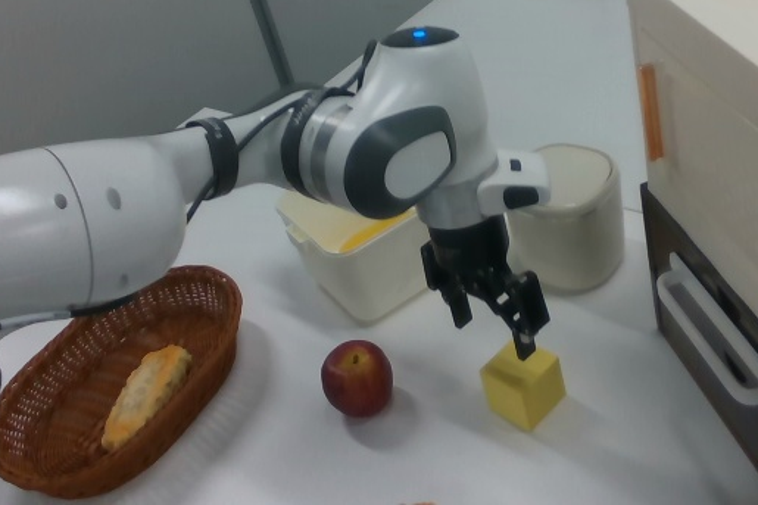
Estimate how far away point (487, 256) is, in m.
0.845
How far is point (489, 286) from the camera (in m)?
0.870
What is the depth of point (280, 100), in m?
0.792
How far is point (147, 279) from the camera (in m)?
0.595
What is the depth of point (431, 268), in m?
0.935
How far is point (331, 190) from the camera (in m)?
0.731
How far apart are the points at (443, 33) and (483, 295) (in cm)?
26.8
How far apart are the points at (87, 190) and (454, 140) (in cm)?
32.2
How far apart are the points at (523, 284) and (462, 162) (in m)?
0.138
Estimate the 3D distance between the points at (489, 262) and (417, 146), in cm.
17.8
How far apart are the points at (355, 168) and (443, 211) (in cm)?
13.1
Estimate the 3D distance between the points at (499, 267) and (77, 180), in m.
0.425
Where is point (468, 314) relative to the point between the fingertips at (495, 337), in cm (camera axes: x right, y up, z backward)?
-2.6, 1.9, -3.2
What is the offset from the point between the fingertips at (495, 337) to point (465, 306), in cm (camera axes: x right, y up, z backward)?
-3.0, 2.8, -2.6
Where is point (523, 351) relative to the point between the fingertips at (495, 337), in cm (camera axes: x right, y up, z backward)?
2.5, -0.4, 4.4
